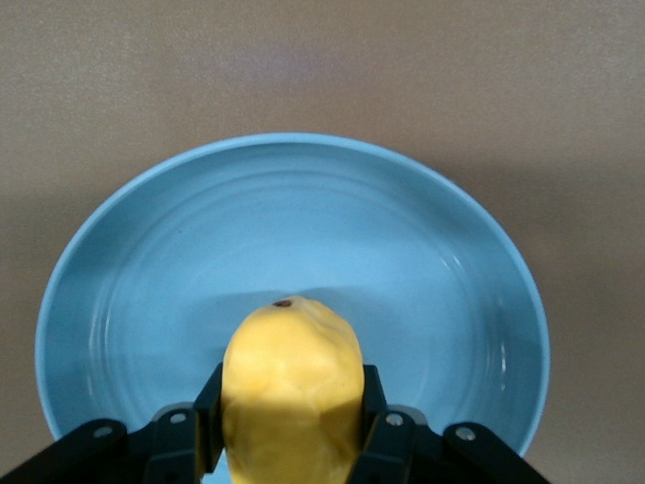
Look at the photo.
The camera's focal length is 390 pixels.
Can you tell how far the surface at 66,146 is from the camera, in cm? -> Maybe 14.9 cm.
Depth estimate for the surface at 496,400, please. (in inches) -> The camera is 6.3 in from the surface at 496,400.
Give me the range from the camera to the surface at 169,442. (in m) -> Approximately 0.105 m.
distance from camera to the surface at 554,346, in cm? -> 16.9 cm.
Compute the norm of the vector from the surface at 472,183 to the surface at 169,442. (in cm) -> My estimate is 13.5 cm.
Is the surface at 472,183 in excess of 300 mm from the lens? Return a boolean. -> false
